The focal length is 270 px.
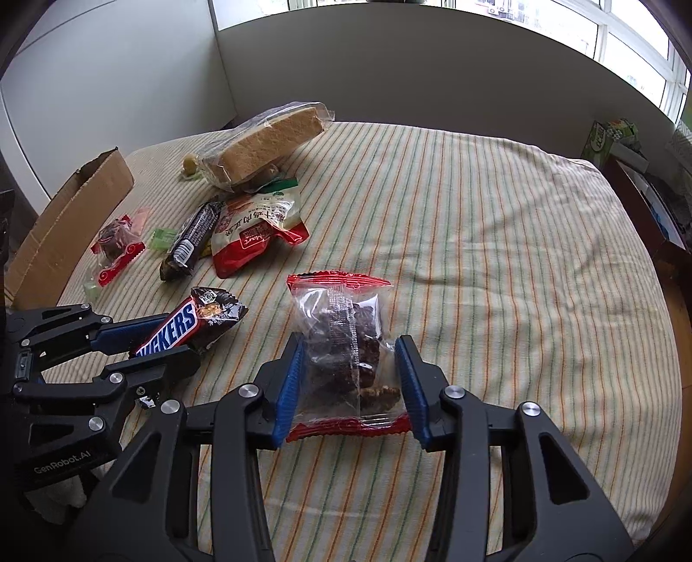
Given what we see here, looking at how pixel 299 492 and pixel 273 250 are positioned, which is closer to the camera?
pixel 299 492

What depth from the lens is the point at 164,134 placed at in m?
0.463

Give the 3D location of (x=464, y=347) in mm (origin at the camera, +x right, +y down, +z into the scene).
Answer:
(60, 39, 126)

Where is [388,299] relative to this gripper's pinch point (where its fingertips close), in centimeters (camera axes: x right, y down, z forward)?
(2.1, -2.2, 1.9)

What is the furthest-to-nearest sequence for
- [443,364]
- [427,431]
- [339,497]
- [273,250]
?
[273,250], [443,364], [339,497], [427,431]

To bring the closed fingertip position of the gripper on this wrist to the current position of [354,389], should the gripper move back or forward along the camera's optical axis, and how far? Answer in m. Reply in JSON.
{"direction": "back", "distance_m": 0.035}

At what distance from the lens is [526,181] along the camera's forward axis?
207mm

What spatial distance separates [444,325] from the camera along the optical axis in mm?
134

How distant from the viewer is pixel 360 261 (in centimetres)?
16.4

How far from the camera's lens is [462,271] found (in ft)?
0.507

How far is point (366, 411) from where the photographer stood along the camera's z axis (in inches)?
3.68

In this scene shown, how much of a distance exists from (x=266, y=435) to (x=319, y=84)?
0.773 metres

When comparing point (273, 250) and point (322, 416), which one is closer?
point (322, 416)

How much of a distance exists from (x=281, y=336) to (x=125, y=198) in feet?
1.054

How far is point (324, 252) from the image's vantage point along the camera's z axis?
0.564 ft

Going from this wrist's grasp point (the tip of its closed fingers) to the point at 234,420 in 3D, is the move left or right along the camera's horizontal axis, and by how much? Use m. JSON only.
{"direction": "left", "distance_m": 0.033}

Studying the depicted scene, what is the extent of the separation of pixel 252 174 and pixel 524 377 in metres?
0.232

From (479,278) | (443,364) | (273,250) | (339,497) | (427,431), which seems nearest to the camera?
(427,431)

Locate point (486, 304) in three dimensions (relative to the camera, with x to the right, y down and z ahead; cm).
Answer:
(8.0, 1.8, 13.9)

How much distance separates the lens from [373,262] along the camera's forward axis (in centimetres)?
16.4

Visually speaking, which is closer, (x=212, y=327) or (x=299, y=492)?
(x=299, y=492)

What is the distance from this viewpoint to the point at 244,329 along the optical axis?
5.60 inches

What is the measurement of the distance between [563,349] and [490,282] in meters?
0.065

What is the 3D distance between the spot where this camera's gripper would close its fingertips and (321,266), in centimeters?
5.7

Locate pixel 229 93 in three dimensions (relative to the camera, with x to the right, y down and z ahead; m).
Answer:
(-0.372, -0.562, 0.630)

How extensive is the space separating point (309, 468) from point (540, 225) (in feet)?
0.753

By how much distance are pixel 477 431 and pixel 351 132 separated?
0.294m
